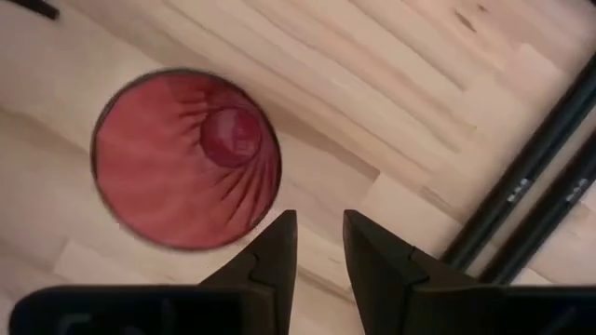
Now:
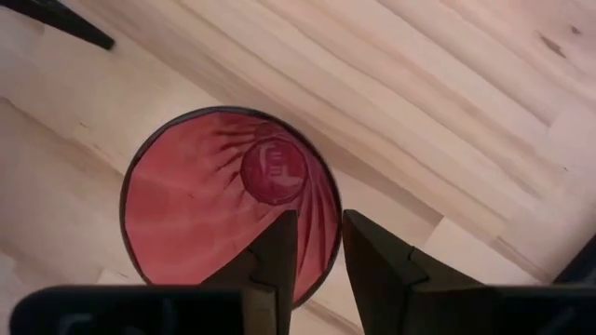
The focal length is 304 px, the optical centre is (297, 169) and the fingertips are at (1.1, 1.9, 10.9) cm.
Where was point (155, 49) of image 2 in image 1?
[102, 19]
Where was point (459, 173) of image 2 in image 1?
[392, 133]
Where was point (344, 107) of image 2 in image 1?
[289, 75]
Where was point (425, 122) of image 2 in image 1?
[361, 88]
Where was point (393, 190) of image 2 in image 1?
[336, 150]
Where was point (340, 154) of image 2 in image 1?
[287, 118]
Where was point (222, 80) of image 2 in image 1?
[171, 49]
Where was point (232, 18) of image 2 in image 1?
out of view
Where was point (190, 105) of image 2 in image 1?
[143, 72]
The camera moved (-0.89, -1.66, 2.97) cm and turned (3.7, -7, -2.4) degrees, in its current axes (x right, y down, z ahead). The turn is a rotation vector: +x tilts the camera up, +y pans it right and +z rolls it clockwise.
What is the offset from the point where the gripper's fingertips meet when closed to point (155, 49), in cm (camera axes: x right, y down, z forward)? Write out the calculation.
Match in image 1: (102, 19)
Lens distortion: small
With the camera's turn undone = (102, 19) rotated by (-3.7, 7, 2.4) degrees = (161, 45)
Parallax in x = 161 - 155 = 6 px, too small to triangulate
Estimated depth ~ 27.0 cm
Right of the camera ~ -12.7 cm
Down from the camera ~ -10.8 cm
From the fingertips = (right, down, depth) - fingertips = (-12.7, -10.8, 27.0) - (1.1, 1.9, 10.9) = (-13.8, -12.7, 16.1) cm
Would the fingertips close on that exact spot? no
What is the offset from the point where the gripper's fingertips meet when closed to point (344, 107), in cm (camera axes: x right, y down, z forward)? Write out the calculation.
Match in image 1: (289, 75)
Lens distortion: small
With the camera's turn undone = (289, 75) rotated by (-3.7, 7, 2.4) degrees = (330, 96)
Parallax in x = 330 - 344 = -14 px
Pixels from centre = 330 - 297 = 33 px
Depth = (focal length * move right - pixels from centre * move ahead) / parallax = (304 * (-0.89) - 33 * 2.97) / (-14) = (-270.56 - 98.01) / (-14) = -368.57 / (-14) = 26.3 cm
Right of the camera = (x - centre x) * depth / focal length = (344 - 297) * 26.3 / 304 = 4.1 cm
Down from the camera = (y - centre y) * depth / focal length = (107 - 169) * 26.3 / 304 = -5.4 cm
From the fingertips = (right, down, depth) - fingertips = (4.1, -5.4, 26.3) - (1.1, 1.9, 10.9) = (3.0, -7.3, 15.4) cm
Would the fingertips close on that exact spot? no
